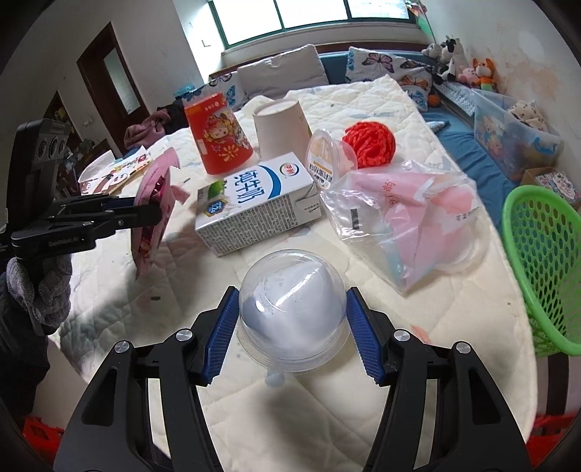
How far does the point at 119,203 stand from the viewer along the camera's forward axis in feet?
0.540

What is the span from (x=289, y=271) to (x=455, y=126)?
4.095ft

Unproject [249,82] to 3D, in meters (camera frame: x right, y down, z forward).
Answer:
(-0.307, -1.092, 1.320)

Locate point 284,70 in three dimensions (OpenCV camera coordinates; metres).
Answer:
(-0.053, -1.104, 1.213)

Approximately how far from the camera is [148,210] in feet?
0.508

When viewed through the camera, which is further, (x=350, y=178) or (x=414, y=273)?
(x=350, y=178)

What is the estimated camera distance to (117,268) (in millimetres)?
238

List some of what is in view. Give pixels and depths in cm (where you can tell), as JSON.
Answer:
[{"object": "quilted cloth cover", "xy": [381, 109], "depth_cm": 34.7}, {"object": "milk carton", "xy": [254, 207], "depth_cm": 17.3}, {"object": "clear bag", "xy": [406, 225]}, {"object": "clear dome lid", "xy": [290, 308]}, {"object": "green basket", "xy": [541, 261]}]

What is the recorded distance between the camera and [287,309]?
4.45 inches

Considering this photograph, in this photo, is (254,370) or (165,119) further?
(165,119)

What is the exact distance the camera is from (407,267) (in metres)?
0.125

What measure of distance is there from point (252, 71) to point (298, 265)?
1.655 m

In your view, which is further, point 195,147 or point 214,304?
point 195,147

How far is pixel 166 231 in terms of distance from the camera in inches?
10.06

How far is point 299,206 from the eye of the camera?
18.7 cm

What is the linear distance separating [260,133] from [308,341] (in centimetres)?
20.3

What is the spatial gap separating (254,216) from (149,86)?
2409 millimetres

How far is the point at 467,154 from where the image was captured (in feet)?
2.171
